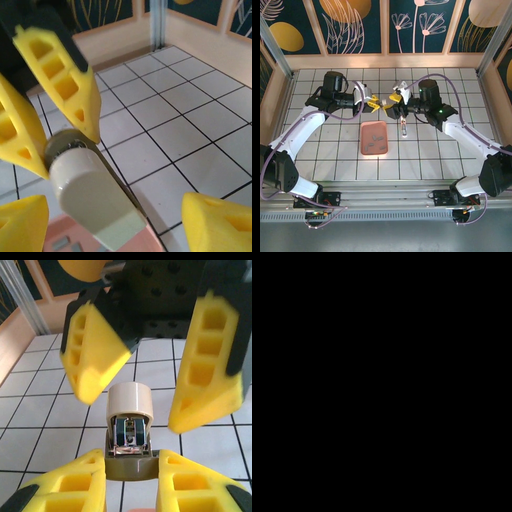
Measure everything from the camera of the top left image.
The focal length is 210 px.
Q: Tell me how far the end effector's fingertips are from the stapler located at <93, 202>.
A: 1.5 centimetres, roughly.
